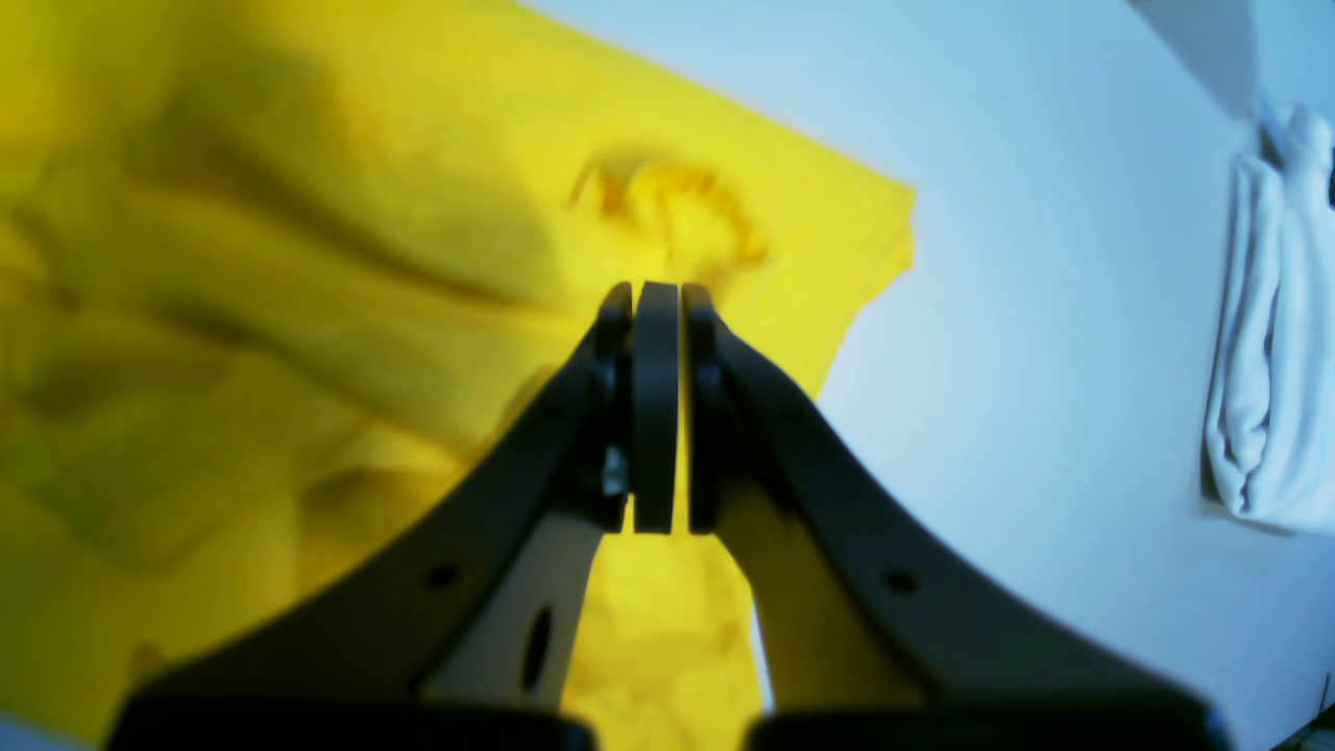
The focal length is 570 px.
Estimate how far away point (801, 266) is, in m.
0.227
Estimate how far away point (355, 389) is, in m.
0.163
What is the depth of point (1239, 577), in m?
0.372
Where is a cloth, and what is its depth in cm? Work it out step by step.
Location: (1272, 389)
Edges: (1270, 167), (1270, 524)
Apparent span = 524 - 167 = 357 px
True span ≈ 22.2 cm
Distance from the camera = focal length · true span / apparent span = 570 · 22.2 / 357 = 35.4 cm
